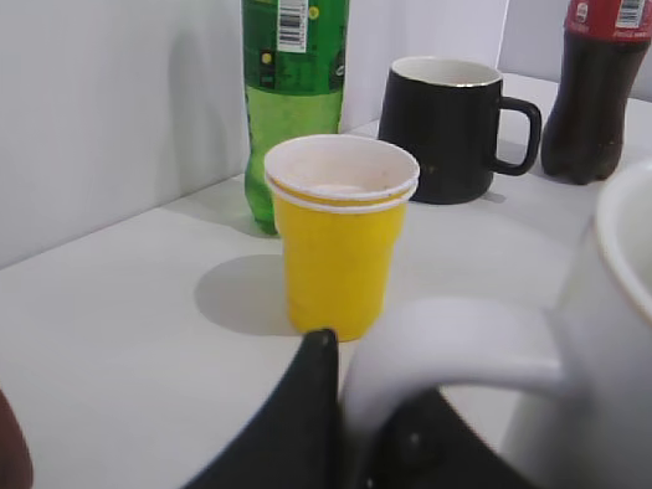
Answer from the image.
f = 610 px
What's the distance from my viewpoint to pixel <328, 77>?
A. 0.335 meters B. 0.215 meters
A

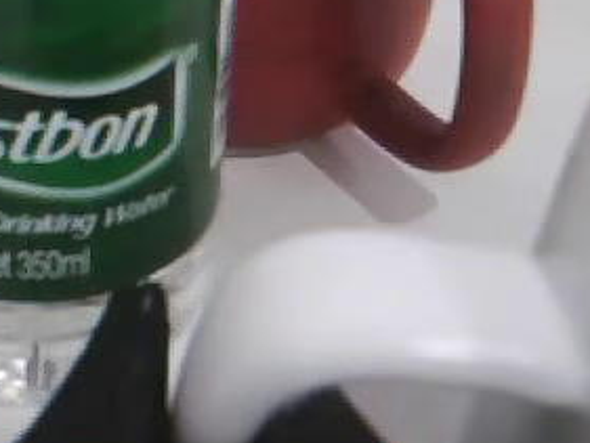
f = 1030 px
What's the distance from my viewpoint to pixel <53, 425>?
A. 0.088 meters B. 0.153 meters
A

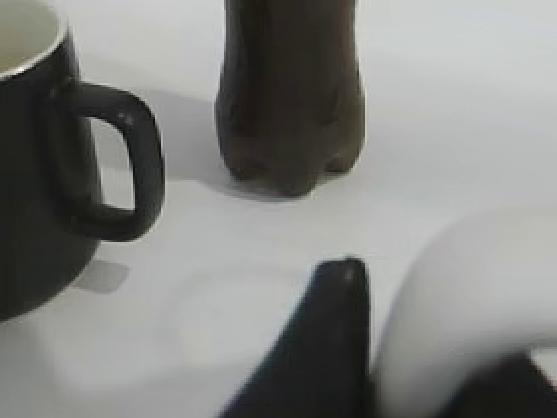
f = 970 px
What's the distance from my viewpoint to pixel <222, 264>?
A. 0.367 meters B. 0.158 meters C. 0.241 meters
A

